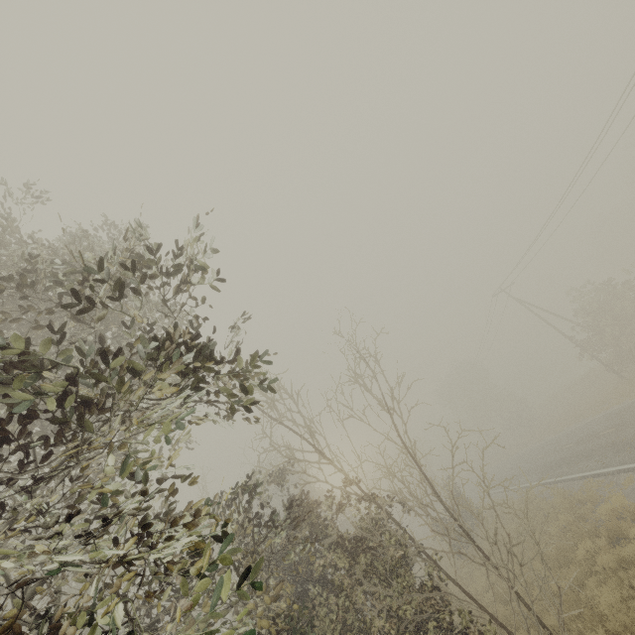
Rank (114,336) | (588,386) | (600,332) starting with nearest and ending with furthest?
1. (114,336)
2. (600,332)
3. (588,386)

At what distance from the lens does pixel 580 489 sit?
47.9 feet

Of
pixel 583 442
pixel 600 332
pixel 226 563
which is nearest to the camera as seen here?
pixel 226 563

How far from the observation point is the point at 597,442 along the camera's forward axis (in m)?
17.7

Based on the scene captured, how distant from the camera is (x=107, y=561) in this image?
2268 mm

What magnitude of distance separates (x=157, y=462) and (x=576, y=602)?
475 inches

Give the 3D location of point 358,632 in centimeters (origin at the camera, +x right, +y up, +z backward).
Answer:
(98, -748, -754)

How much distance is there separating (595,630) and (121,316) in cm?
1248

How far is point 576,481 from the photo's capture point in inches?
632

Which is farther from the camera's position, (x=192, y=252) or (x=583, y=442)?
(x=583, y=442)

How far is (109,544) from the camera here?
2977 millimetres

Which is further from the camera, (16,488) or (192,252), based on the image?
(16,488)

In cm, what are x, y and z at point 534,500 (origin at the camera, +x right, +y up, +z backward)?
(1169, -987, -1712)

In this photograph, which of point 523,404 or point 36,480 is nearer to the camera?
point 36,480

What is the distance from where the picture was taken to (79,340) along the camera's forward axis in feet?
10.9

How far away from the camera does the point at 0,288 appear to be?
381 cm

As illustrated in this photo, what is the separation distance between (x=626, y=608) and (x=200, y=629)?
8.52 metres

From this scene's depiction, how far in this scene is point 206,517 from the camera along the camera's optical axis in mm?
2605

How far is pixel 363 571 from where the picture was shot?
7930 mm
